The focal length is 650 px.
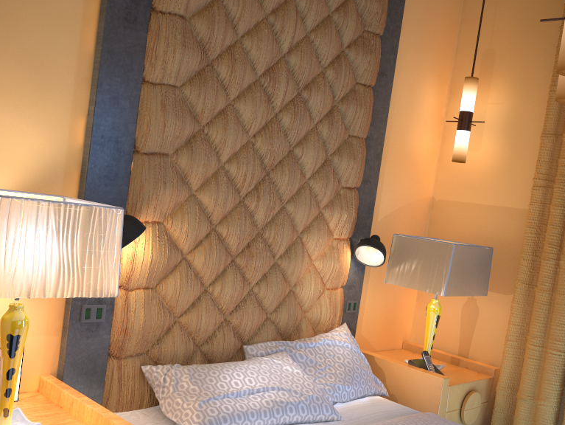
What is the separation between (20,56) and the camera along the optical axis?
246 cm

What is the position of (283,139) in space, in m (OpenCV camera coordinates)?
(0.01, -0.36, 3.31)

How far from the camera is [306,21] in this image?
132 inches

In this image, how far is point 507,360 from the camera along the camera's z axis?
150 inches

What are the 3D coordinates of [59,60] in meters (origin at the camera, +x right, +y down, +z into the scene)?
(-0.85, -0.58, 2.56)

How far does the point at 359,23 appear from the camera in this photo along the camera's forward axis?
3.62 m

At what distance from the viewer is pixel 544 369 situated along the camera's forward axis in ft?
11.9

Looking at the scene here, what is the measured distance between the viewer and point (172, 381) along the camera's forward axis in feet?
9.09

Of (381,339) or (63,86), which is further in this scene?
(381,339)

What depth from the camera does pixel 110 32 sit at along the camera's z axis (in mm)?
2638

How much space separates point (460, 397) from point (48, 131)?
2625 mm

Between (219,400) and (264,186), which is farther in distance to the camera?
(264,186)

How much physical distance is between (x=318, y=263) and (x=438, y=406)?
1028 millimetres

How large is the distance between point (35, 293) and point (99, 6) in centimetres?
125

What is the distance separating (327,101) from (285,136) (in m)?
0.34

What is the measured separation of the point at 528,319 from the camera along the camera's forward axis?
3791 mm

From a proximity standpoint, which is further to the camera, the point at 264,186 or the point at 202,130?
the point at 264,186

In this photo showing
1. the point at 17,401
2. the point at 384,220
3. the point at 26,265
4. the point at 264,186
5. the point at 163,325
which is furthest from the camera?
the point at 384,220

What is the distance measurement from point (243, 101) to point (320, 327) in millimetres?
1367

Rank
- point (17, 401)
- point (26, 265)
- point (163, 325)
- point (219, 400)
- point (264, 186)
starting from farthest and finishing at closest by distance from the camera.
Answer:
point (264, 186) → point (163, 325) → point (219, 400) → point (17, 401) → point (26, 265)

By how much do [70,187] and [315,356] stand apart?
1534 millimetres

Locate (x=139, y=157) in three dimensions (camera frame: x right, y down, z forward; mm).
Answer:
(-598, -228, 2769)

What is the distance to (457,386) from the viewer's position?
364cm
